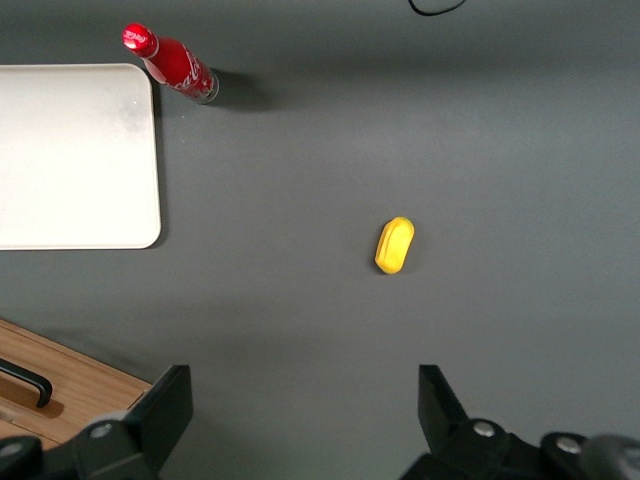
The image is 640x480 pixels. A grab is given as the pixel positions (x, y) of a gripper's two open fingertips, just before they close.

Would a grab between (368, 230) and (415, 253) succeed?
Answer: Yes

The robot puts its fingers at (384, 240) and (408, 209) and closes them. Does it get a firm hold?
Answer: No

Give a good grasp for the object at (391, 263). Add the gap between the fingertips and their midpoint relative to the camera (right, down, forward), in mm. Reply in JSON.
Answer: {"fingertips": [[368, 235], [414, 250]], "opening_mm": 74, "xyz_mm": [100, 4, 575]}

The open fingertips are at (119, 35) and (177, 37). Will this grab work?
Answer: Yes

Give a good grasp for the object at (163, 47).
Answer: [[143, 73], [171, 35]]

